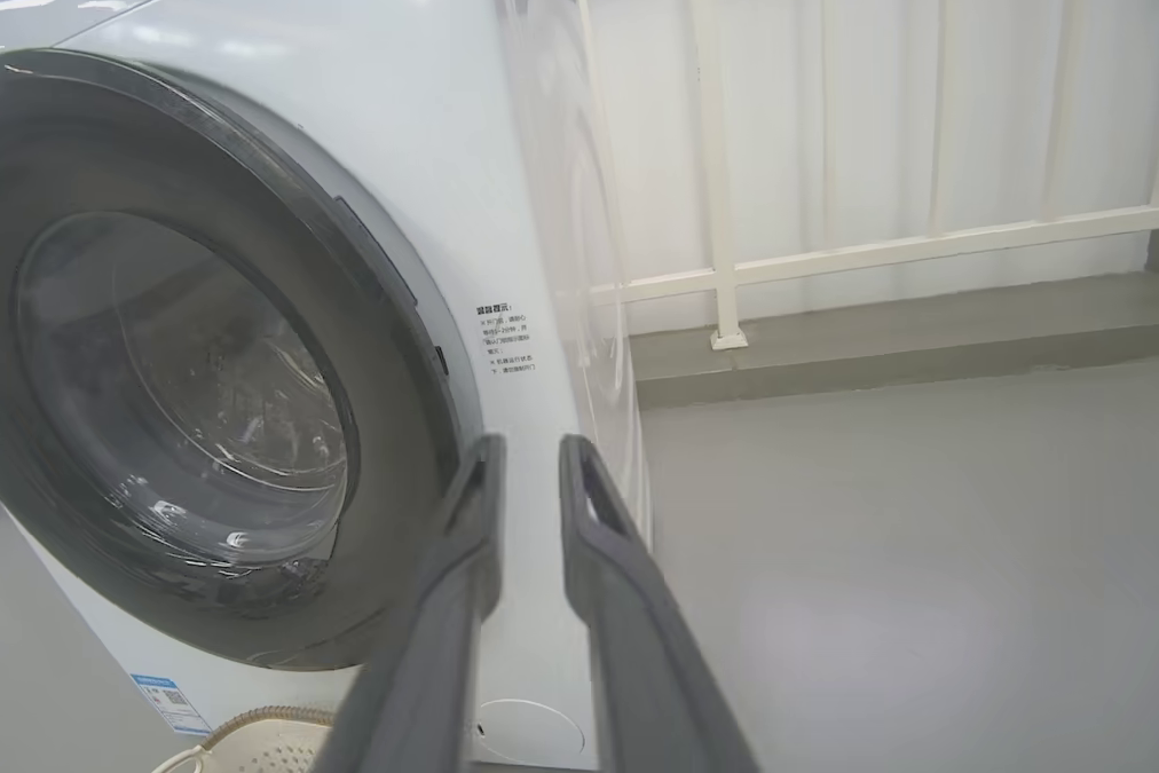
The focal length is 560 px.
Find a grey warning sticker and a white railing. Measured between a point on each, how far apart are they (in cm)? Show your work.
Grey warning sticker: pixel (504, 324), depth: about 34.2 cm
White railing: pixel (1064, 225), depth: about 95.7 cm
Gap in the image plane: about 101.2 cm
Depth gap = 95.7 - 34.2 = 61.5 cm
Straight-line distance = sqrt(gap in the image plane^2 + depth gap^2) = sqrt(101.2^2 + 61.5^2) = 118.4 cm
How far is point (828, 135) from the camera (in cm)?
100.2
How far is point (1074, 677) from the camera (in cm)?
51.3
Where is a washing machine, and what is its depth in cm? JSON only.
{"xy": [164, 173], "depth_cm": 30.5}
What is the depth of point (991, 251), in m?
1.008
